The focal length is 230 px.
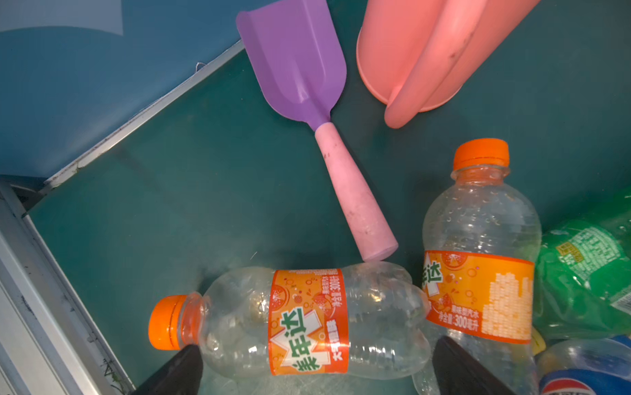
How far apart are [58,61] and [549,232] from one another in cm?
37.5

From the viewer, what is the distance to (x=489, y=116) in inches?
7.97

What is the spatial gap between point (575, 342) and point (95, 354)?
13.41 inches

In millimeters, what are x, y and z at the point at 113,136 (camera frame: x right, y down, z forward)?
(-188, -52, 219)

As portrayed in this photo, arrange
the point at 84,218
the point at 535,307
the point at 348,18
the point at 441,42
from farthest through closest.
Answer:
the point at 348,18 > the point at 84,218 > the point at 535,307 > the point at 441,42

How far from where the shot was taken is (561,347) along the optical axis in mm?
141

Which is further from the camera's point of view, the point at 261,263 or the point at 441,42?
the point at 261,263

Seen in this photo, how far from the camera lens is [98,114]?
210 mm

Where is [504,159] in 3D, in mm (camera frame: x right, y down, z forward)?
(120, -22, 150)

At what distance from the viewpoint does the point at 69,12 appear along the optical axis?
0.161m

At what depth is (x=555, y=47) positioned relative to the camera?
0.706ft

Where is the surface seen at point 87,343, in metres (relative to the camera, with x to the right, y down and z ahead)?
(-0.177, 0.104, 0.166)

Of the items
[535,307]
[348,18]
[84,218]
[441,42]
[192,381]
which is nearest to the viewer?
[192,381]

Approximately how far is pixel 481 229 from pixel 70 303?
0.966 ft

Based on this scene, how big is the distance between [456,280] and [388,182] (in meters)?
0.085

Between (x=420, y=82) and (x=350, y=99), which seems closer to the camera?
(x=420, y=82)

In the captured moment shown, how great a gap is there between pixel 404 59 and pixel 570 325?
0.629 ft

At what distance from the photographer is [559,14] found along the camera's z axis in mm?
221

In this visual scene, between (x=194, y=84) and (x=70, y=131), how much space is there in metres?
0.115

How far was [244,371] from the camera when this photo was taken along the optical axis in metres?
0.115

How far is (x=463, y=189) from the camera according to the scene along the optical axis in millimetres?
147

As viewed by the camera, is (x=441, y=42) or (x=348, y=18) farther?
(x=348, y=18)

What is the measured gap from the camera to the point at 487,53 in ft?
0.489
